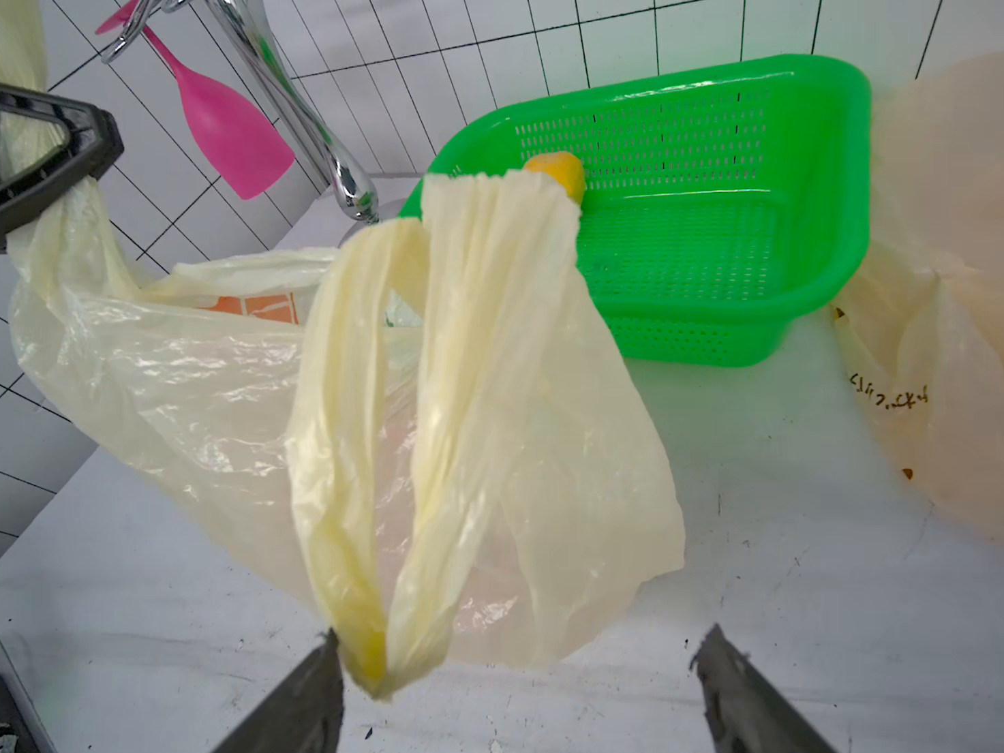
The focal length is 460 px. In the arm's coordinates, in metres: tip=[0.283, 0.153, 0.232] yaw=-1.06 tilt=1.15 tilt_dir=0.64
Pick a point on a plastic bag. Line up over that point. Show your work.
Plastic bag: pixel (962, 316)
Where the gripper would land: (630, 750)
Error right in the image: about 0.209 m
Error up in the image: about 0.171 m
Image right, in the arm's axes = (cos(yaw), sin(yaw)) = (cos(-1.06), sin(-1.06)) = (0.489, -0.872)
Image up, in the arm's axes = (-sin(yaw), cos(yaw)) = (0.872, 0.489)
Move = error right * image right + error up * image up = 0.209 * (0.489, -0.872) + 0.171 * (0.872, 0.489) = (0.251, -0.099) m
New position = tip + move = (0.283, 0.153) + (0.251, -0.099) = (0.534, 0.054) m
Distance to move = sqrt(0.251^2 + (-0.099)^2) = 0.270 m
Lined up before the move (within 0.02 m)? 0.270 >= 0.02, so no
